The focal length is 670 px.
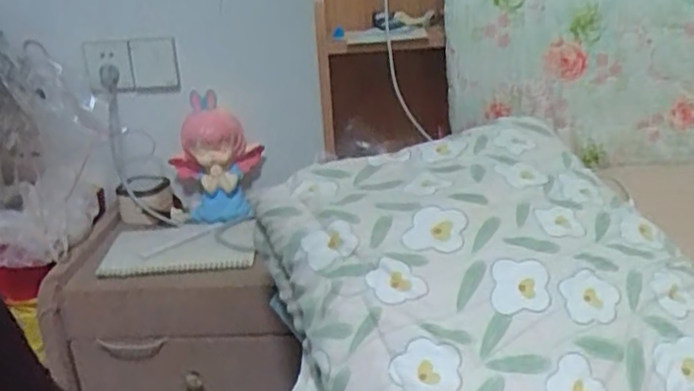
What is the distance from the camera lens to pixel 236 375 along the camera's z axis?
1053mm

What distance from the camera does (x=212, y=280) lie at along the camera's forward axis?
1037 mm

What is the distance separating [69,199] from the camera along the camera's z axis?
3.763ft

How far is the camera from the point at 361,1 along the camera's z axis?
1.08m

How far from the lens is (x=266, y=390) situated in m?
1.05

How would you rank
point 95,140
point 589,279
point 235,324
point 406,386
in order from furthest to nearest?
point 95,140 > point 235,324 > point 589,279 > point 406,386

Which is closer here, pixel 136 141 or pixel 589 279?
pixel 589 279

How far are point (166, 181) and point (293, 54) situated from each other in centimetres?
36.3

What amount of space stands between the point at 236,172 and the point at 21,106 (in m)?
0.36

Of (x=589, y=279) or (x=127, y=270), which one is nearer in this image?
(x=589, y=279)

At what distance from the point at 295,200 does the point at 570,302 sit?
330 mm

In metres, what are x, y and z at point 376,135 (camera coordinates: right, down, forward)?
(0.048, -0.096, 1.084)

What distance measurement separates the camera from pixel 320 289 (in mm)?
676

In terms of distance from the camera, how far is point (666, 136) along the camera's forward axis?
102.7cm

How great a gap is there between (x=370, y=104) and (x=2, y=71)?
57.4 centimetres

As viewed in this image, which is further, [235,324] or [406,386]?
[235,324]

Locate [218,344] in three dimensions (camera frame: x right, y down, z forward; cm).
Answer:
(-19.8, 22.9, 103.5)

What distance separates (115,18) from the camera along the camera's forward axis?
120.9 centimetres

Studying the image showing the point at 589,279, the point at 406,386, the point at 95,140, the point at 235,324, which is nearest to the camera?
the point at 406,386

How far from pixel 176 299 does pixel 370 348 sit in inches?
20.01

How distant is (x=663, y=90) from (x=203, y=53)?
774mm

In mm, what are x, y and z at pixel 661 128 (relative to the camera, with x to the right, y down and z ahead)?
(479, -103, 1023)

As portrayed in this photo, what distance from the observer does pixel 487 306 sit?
0.65 m
